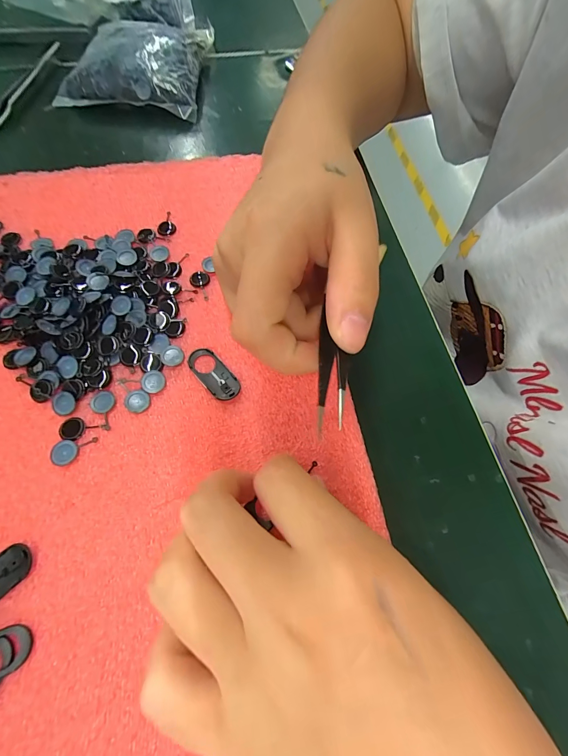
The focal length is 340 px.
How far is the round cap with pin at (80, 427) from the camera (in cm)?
14.9
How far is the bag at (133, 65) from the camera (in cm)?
26.2
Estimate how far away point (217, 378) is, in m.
0.16
